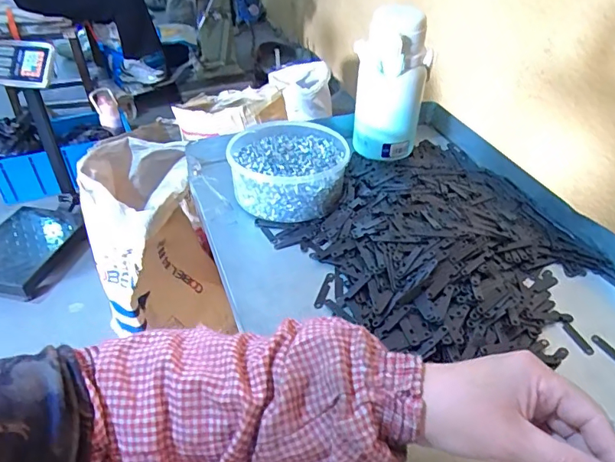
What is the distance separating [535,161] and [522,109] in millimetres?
181

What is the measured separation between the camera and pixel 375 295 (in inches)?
18.60

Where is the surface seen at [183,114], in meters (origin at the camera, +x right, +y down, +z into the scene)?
(-0.386, -0.364, 1.495)

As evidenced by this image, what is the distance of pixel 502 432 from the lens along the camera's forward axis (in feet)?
0.895

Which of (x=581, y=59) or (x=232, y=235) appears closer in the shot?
(x=232, y=235)

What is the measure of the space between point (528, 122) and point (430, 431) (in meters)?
1.547

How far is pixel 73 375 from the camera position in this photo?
0.980 feet

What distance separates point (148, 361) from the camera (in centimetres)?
31.5

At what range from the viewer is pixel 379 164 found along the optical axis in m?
0.688

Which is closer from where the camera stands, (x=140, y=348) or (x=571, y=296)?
(x=140, y=348)

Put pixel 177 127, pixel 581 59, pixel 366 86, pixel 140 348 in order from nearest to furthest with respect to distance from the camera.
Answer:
pixel 140 348, pixel 366 86, pixel 581 59, pixel 177 127

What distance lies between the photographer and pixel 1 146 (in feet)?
6.308

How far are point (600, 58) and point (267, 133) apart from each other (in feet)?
3.733

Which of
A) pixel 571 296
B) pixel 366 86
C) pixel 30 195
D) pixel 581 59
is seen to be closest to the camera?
pixel 571 296

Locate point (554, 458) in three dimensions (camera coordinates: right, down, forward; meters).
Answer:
(0.136, 0.125, 0.264)

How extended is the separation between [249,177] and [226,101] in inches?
45.15

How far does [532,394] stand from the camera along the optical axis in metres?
0.280

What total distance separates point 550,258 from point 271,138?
1.212ft

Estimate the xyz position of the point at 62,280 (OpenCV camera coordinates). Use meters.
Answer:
(-0.846, 0.170, 1.652)

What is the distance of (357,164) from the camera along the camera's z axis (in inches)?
26.92

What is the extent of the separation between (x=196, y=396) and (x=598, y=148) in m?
1.485

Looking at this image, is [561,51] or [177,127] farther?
[177,127]

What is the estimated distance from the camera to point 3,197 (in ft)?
6.433
